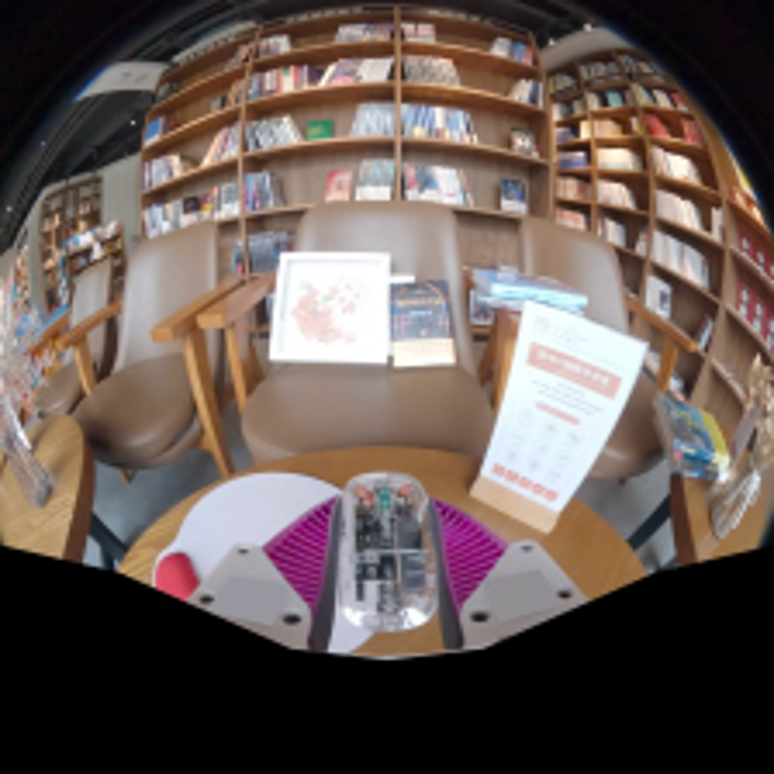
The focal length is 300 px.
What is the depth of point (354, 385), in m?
0.672
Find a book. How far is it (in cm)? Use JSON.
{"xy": [419, 312], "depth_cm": 74.1}
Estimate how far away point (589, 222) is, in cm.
225.7
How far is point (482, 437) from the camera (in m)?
0.541
